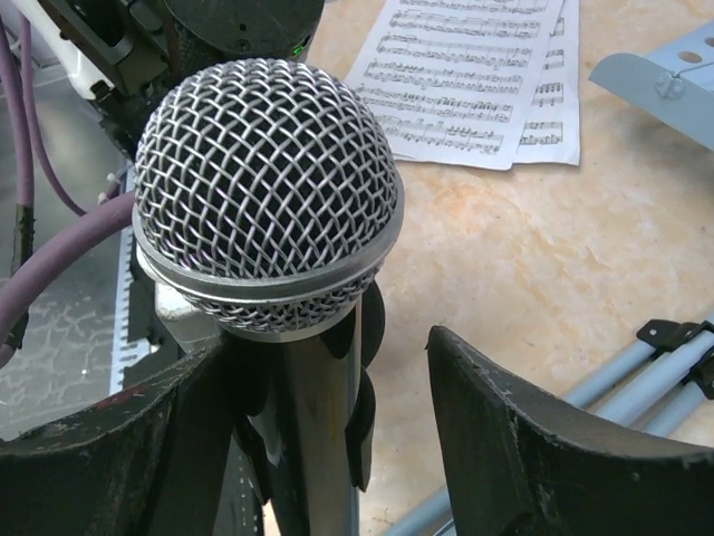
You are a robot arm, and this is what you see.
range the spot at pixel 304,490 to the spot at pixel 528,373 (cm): 28
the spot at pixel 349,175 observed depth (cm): 8
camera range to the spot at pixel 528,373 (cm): 37
